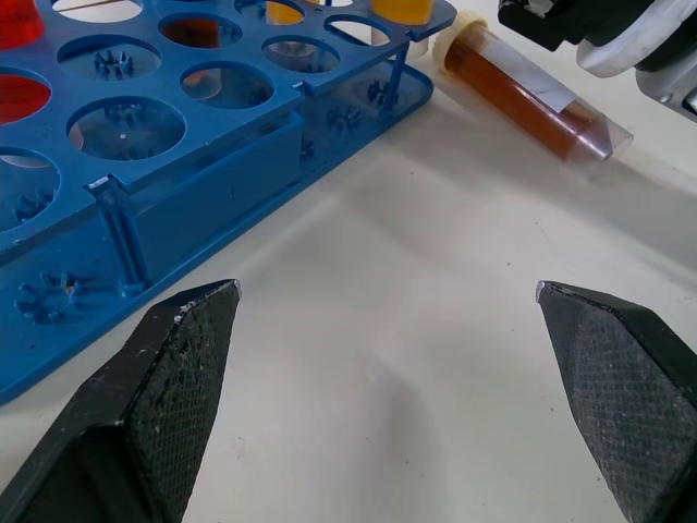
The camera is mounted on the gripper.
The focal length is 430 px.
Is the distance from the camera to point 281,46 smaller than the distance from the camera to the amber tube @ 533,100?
yes

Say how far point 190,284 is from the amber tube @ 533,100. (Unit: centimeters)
approx 19.1 cm

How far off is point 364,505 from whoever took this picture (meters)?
Close to 0.111 m.

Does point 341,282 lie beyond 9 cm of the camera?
yes

